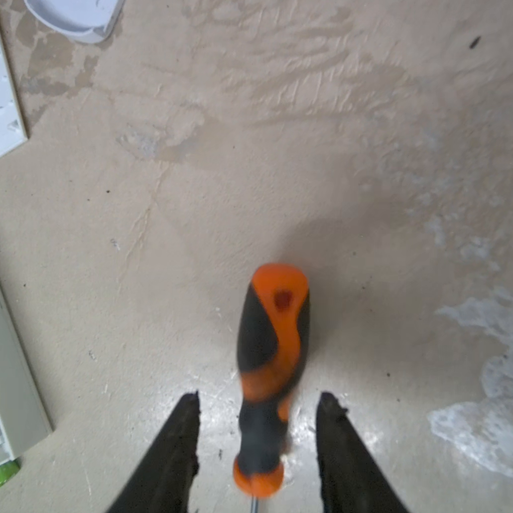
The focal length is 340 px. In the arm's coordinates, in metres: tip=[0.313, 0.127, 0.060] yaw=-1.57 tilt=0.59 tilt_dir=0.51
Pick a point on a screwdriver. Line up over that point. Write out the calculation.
Screwdriver: at (274, 345)
Spot straight below the gripper: (270, 391)
Offset right in the picture ≈ 0.002 m
Offset up in the picture ≈ 0.015 m
Picture right, in the arm's axes = (cos(yaw), sin(yaw)) = (cos(-1.57), sin(-1.57)) = (0.001, -1.000)
Picture up, in the arm's axes = (-sin(yaw), cos(yaw)) = (1.000, 0.001)
Move = offset right × picture right + offset up × picture up = 0.002 × (0.001, -1.000) + 0.015 × (1.000, 0.001) = (0.015, -0.002) m
Goal = tip + move = (0.313, 0.127) + (0.015, -0.002) = (0.328, 0.125) m
Length of the move = √(0.015² + (-0.002)²) = 0.015 m
Lined up already (within 0.02 m)? 0.015 < 0.02, so yes
